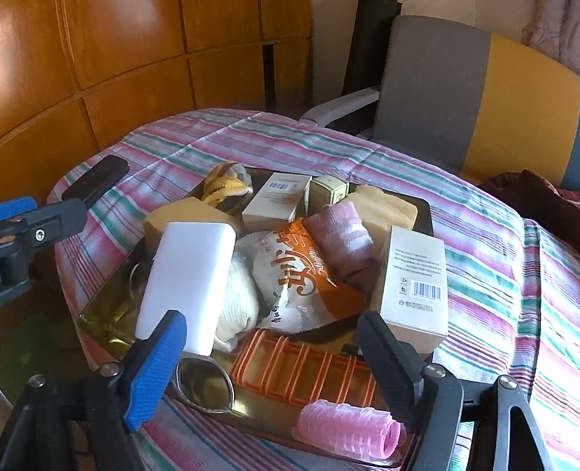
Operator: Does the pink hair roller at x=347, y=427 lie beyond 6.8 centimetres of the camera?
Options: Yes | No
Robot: Yes
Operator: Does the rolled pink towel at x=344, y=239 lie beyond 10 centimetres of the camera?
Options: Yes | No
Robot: Yes
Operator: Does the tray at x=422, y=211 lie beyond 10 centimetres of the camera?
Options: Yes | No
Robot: Yes
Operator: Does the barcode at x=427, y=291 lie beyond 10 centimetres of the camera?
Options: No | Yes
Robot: Yes
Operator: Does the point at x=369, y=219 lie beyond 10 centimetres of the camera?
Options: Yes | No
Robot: Yes
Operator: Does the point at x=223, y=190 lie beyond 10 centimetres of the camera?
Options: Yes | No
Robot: Yes
